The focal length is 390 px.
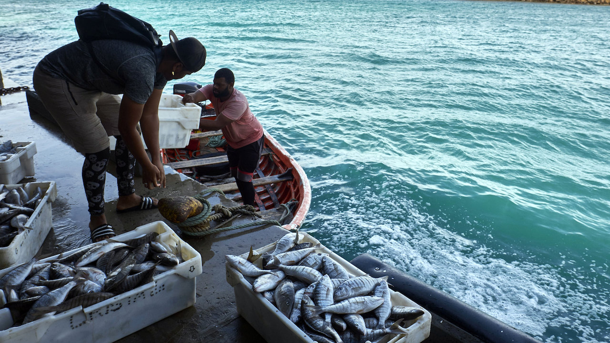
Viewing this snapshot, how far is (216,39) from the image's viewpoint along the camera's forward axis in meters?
29.3

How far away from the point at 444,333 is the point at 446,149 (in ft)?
34.3

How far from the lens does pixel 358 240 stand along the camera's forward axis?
7.48 meters

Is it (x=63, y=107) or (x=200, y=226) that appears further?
(x=200, y=226)

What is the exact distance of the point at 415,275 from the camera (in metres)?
6.68

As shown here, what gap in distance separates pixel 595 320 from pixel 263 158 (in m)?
6.19

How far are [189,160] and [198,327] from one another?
4.57m

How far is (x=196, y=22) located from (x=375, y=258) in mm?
38866

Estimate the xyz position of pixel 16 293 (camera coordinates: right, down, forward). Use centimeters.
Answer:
(-161, 68, 218)

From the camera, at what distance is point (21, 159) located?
4285mm

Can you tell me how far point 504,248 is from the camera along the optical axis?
7531 mm

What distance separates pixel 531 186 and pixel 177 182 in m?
9.15

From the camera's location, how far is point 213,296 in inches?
111

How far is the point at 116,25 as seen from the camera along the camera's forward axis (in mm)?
2729

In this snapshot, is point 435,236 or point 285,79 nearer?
point 435,236

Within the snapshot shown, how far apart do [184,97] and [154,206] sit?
6.91ft

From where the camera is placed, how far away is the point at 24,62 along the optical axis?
69.9 ft

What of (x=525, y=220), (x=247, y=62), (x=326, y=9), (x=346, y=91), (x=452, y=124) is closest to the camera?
(x=525, y=220)

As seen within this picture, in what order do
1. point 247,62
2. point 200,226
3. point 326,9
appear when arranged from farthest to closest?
point 326,9, point 247,62, point 200,226

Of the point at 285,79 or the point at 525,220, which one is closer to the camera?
the point at 525,220

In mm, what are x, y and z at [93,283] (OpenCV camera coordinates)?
(-1250, 662, 2297)

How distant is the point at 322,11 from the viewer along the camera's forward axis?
46938 millimetres

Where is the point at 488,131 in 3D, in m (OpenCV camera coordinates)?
(6.26, -1.36, 13.30)
